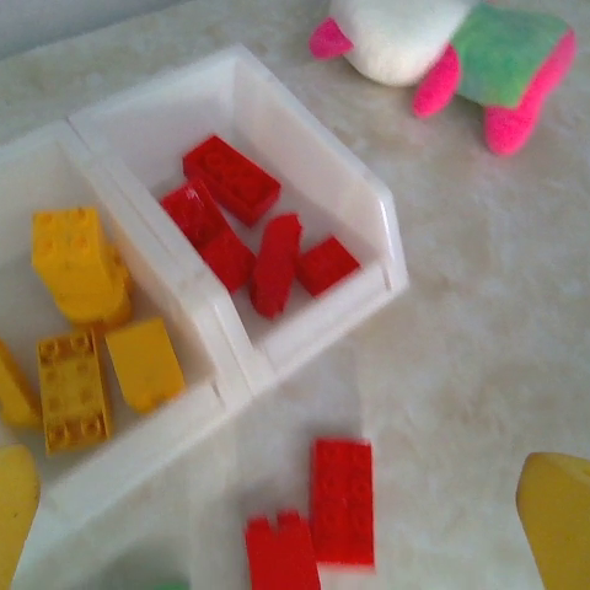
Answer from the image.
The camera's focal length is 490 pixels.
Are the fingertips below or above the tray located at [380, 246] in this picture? below
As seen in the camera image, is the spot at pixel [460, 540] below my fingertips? yes
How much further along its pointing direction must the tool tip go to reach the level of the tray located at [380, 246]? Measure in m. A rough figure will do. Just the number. 0.20
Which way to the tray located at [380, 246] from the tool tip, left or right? right
